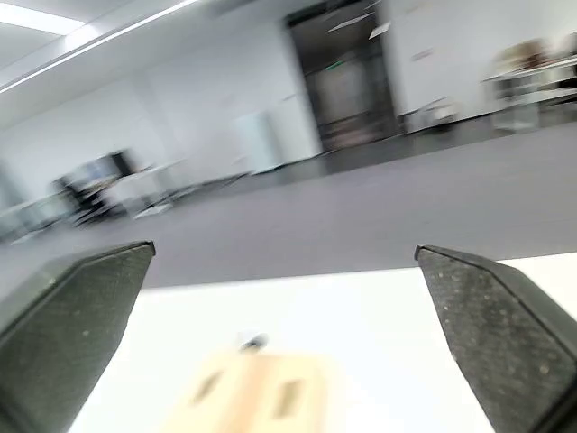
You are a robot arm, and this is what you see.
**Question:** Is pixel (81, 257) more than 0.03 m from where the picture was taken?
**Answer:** Yes

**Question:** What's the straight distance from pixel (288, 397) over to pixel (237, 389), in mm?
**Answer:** ~56 mm

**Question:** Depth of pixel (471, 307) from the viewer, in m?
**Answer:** ~0.067 m

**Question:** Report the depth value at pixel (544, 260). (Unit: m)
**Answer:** ~0.328 m

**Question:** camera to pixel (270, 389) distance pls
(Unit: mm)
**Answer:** ~268 mm

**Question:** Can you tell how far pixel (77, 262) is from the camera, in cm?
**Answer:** ~6.3 cm

